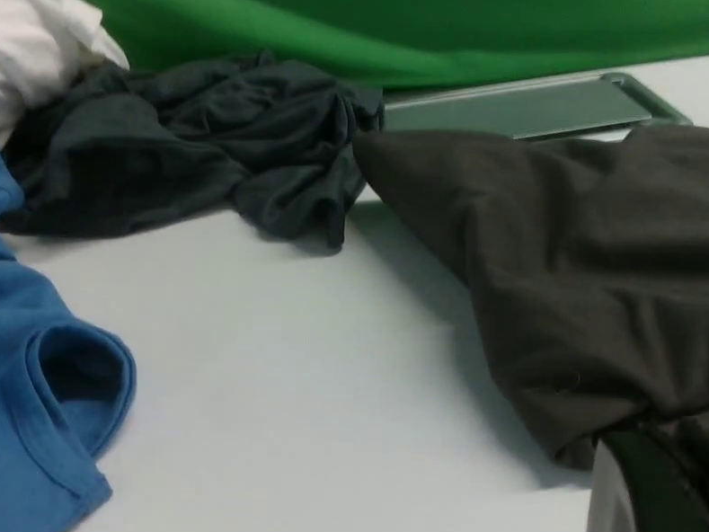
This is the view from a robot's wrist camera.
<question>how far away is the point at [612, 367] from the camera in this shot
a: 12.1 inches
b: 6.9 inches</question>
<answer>a</answer>
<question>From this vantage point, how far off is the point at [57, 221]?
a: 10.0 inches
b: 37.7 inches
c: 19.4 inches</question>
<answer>c</answer>
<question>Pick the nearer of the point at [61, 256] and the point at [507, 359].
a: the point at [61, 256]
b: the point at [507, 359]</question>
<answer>b</answer>
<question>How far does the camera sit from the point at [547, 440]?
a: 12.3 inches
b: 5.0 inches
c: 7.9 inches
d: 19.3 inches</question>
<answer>a</answer>
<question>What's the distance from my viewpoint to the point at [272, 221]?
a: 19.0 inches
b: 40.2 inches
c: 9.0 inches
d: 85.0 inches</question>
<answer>a</answer>
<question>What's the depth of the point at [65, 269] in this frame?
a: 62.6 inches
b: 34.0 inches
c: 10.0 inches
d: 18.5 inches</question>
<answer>d</answer>
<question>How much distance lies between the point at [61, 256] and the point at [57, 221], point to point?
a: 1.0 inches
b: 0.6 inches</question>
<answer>a</answer>
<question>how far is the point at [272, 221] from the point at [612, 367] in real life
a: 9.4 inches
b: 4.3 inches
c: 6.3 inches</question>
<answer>a</answer>
